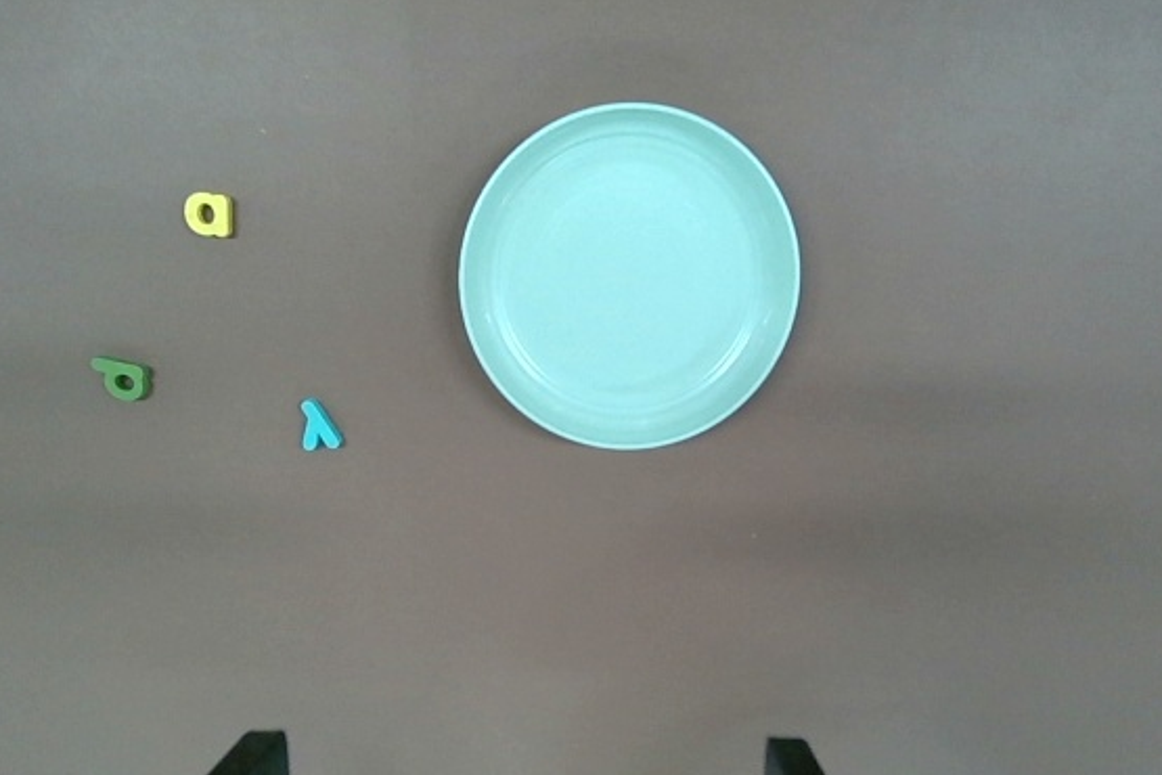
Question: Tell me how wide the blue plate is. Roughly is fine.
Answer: Approx. 197mm.

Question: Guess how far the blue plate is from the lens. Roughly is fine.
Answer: Approx. 487mm.

